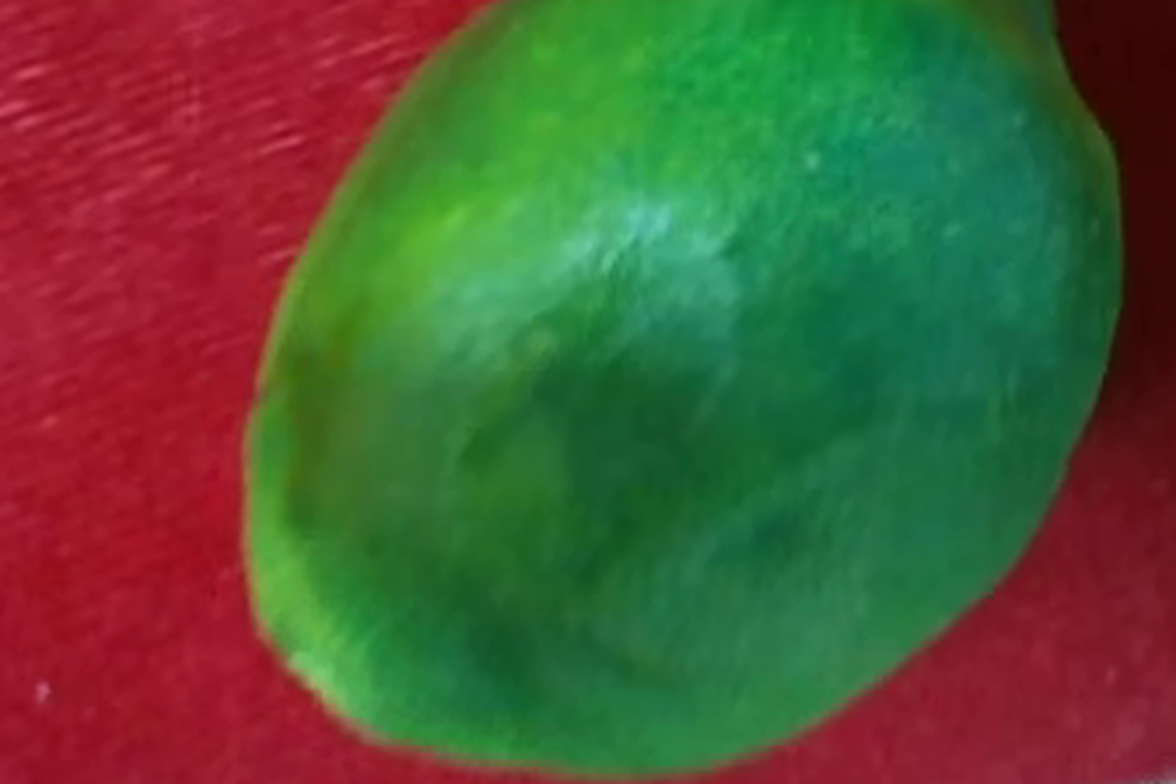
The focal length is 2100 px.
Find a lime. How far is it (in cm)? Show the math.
Position in the image: (691, 327)
Edge pixels: (257, 398), (1123, 272)
Size in the image = sqrt((1123 - 257)^2 + (398 - 272)^2) = 875 px
Actual size: about 6.9 cm
Distance = focal length * actual size / size in the image = 2100 * 6.9 / 875 = 16.6 cm
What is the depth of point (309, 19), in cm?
20.7
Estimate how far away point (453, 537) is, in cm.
15.9
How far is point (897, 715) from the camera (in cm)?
23.1
